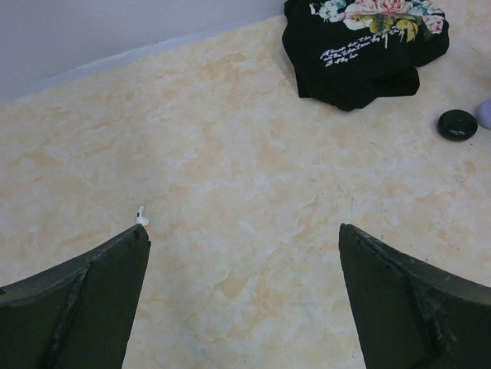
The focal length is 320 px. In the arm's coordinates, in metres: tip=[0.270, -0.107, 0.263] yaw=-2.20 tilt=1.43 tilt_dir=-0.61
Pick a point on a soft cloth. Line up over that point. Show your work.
Soft cloth: at (355, 45)
Going straight down, the gripper lands at: (271, 326)
Offset right in the picture: about 0.139 m
Offset up in the picture: about 0.362 m
Picture right, in the arm's axes = (cos(yaw), sin(yaw)) = (cos(-2.20), sin(-2.20)) = (-0.589, -0.808)
Picture up, in the arm's axes = (-sin(yaw), cos(yaw)) = (0.808, -0.589)
Move = offset right * picture right + offset up * picture up = 0.139 * (-0.589, -0.808) + 0.362 * (0.808, -0.589) = (0.211, -0.326) m
New position = tip + move = (0.270, -0.107) + (0.211, -0.326) = (0.481, -0.433) m
Length of the move = sqrt(0.211^2 + (-0.326)^2) = 0.388 m
Lined up already (within 0.02 m)? 0.388 >= 0.02, so no
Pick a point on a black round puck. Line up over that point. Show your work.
Black round puck: at (457, 124)
Going straight down, the gripper lands at: (271, 326)
Offset right in the picture: about 0.264 m
Offset up in the picture: about 0.248 m
Picture right, in the arm's axes = (cos(yaw), sin(yaw)) = (cos(-2.20), sin(-2.20)) = (-0.589, -0.808)
Picture up, in the arm's axes = (-sin(yaw), cos(yaw)) = (0.808, -0.589)
Move = offset right * picture right + offset up * picture up = 0.264 * (-0.589, -0.808) + 0.248 * (0.808, -0.589) = (0.045, -0.359) m
New position = tip + move = (0.270, -0.107) + (0.045, -0.359) = (0.315, -0.466) m
Length of the move = sqrt(0.045^2 + (-0.359)^2) = 0.362 m
Lined up already (within 0.02 m)? 0.362 >= 0.02, so no
